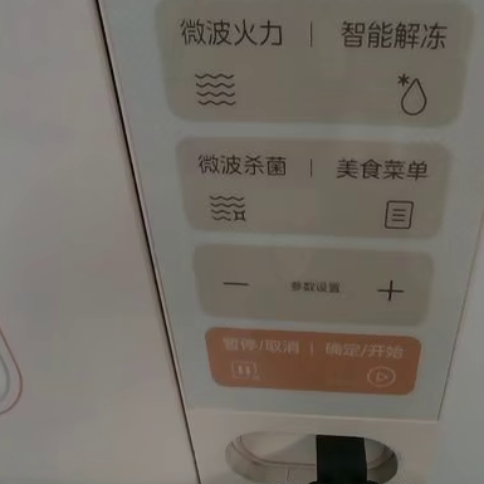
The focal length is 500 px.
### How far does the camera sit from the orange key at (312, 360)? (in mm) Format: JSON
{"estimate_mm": 138}

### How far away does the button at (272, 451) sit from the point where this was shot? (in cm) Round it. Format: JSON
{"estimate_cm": 17}

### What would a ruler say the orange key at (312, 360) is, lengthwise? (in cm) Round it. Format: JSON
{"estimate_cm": 6}

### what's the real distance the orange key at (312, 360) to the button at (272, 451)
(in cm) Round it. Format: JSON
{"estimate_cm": 5}

